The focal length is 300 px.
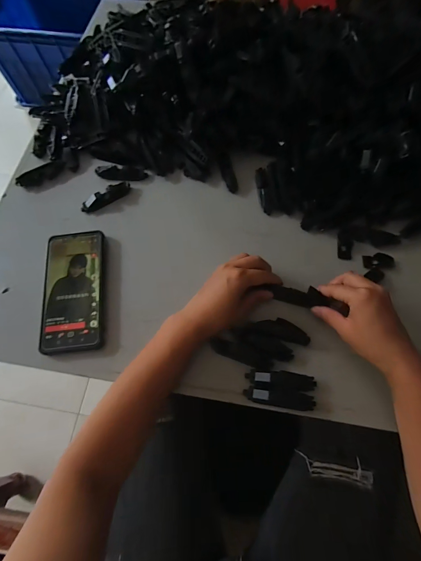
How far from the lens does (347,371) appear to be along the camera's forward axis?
36.9 cm

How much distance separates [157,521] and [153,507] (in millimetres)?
17

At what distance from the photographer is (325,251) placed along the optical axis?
16.97 inches

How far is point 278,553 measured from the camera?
400 mm

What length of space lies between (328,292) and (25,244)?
0.421 meters

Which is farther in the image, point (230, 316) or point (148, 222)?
point (148, 222)

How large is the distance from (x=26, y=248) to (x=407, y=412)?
1.690 ft

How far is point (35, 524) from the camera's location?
239 mm

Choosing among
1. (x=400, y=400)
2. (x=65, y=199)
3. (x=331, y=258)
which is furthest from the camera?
(x=65, y=199)

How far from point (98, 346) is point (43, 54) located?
130.9cm

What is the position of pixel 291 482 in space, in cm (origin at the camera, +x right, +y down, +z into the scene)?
(12.1, 30.0, 44.8)

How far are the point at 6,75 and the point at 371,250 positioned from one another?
1.571m

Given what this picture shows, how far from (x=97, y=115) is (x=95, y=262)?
0.814 feet

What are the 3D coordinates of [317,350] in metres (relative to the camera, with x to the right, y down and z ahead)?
(0.134, 0.088, 0.379)

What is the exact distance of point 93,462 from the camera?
0.892 feet

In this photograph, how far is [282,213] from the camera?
1.486ft

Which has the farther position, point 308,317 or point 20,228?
point 20,228

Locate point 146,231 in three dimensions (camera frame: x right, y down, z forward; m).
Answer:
(-0.095, -0.072, 0.445)

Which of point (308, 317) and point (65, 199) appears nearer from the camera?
point (308, 317)

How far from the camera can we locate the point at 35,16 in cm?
144.9

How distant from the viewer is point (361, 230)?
43.8 centimetres

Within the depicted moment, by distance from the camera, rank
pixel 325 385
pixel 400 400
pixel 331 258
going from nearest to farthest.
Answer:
pixel 400 400, pixel 325 385, pixel 331 258

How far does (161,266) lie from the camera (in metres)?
0.437
